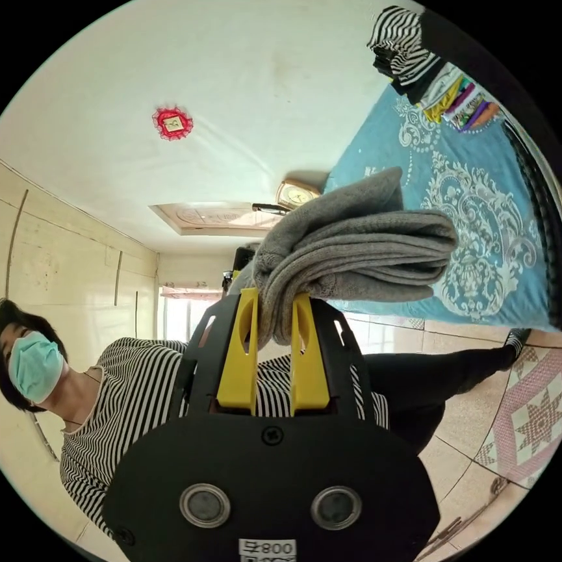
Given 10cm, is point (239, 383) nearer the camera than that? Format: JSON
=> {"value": true}
